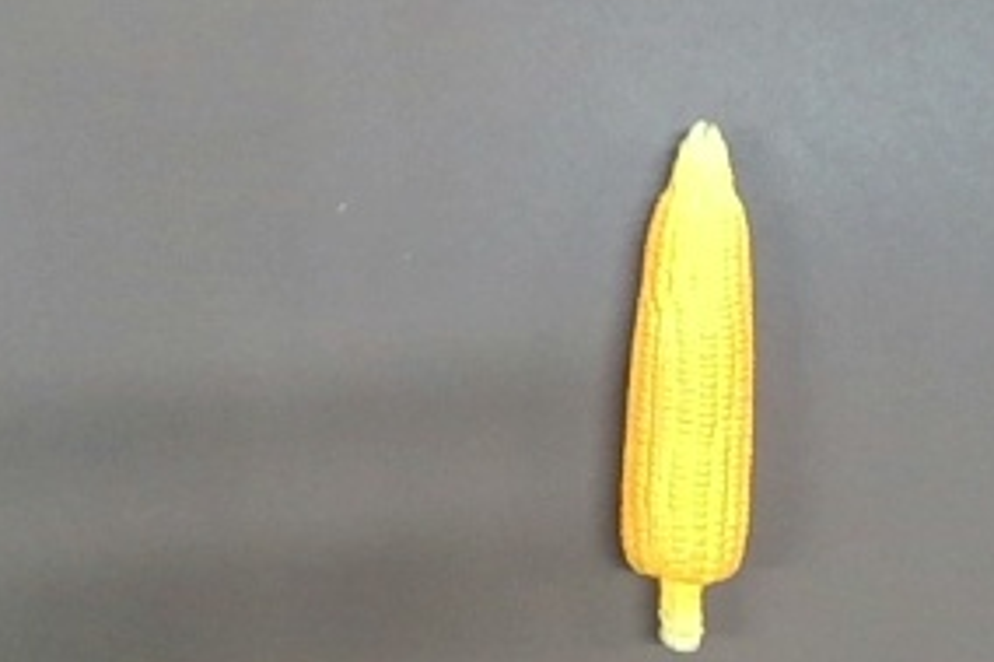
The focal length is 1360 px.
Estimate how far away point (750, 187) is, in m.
0.554
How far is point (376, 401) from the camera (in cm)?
56.5
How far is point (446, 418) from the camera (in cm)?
56.5
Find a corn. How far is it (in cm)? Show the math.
Location: (684, 502)
Endpoints: (686, 134), (686, 649)
Size in pixels = 649 - 134 = 515 px
True size ≈ 20.6 cm
Distance from the camera = focal length × true size / size in pixels = 1360 × 20.6 / 515 = 54.4 cm
